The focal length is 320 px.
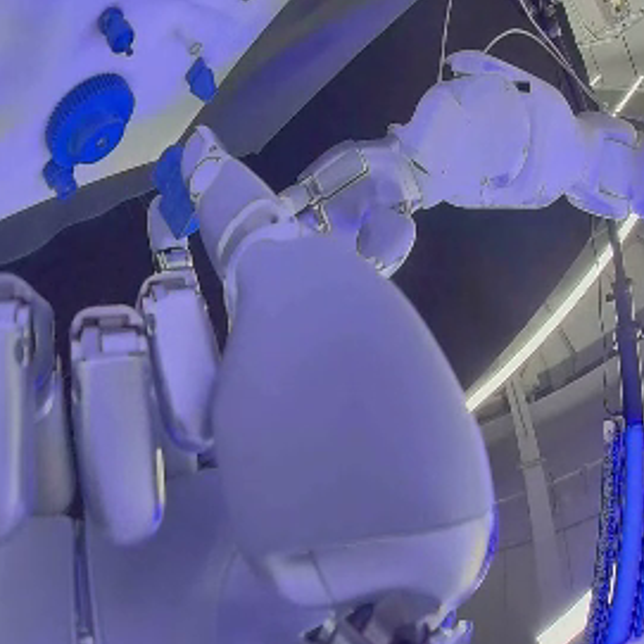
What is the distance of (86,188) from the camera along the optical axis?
22.0 centimetres

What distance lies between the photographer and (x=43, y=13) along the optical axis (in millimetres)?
68

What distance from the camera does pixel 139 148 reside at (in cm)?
24.2

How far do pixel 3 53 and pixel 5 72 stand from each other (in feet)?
0.035

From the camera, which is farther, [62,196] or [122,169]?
[122,169]

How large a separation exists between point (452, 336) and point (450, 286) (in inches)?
6.60

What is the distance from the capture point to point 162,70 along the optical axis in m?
0.171

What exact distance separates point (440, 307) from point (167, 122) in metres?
1.122

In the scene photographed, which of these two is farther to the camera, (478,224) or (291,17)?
(478,224)

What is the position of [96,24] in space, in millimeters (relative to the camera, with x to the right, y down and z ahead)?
(-100, -111, 96)

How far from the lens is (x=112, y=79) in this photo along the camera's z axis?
132 millimetres

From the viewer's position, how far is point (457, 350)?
1.262 m

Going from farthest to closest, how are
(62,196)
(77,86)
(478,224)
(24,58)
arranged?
1. (478,224)
2. (62,196)
3. (77,86)
4. (24,58)

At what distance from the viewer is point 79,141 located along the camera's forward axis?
0.438ft

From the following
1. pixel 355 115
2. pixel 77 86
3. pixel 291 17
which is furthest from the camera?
pixel 355 115

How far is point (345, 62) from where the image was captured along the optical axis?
0.559m

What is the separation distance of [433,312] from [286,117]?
32.28 inches

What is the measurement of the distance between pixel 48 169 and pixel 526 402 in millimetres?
3125

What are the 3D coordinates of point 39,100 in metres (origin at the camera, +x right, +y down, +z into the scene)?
(-0.139, -0.088, 0.101)

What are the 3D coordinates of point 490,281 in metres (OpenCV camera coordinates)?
(0.664, -0.109, 1.185)

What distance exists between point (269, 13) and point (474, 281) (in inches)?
45.34

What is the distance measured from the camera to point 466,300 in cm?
119.7
